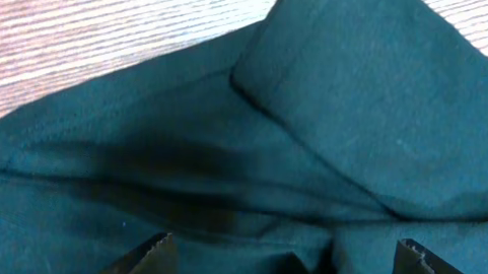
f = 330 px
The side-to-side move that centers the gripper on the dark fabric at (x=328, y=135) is 2.0 cm to the right.
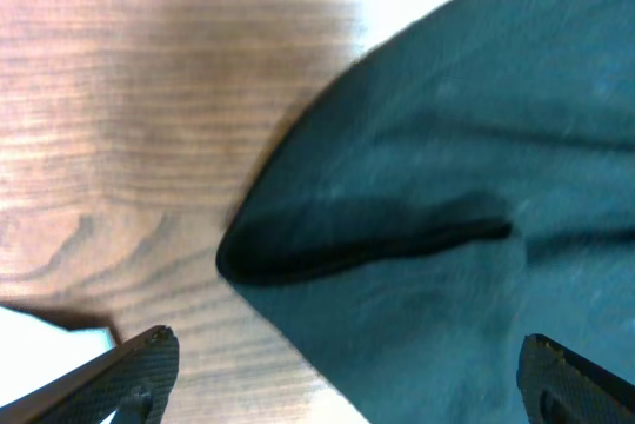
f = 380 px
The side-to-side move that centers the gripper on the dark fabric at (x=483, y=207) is 4.9 cm to the right.
